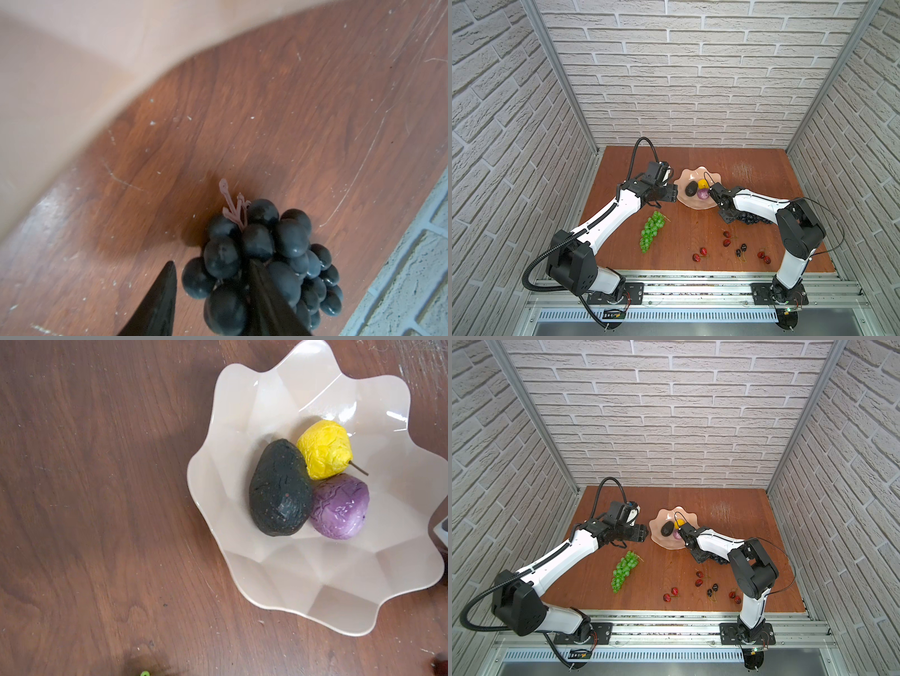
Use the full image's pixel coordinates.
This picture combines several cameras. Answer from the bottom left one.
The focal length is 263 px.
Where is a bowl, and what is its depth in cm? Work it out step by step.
Position in the image: (270, 588)
Edges: (266, 371), (382, 604)
Size in pixels = √((382 − 266)² + (604 − 371)²) = 260 px
Actual size ≈ 23.0 cm
Depth = focal length × actual size / size in pixels = 263 × 23.0 / 260 = 23.3 cm
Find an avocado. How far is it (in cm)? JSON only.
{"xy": [279, 490], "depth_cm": 22.8}
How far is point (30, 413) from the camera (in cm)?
25.6
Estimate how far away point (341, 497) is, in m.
0.241
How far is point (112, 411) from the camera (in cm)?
27.1
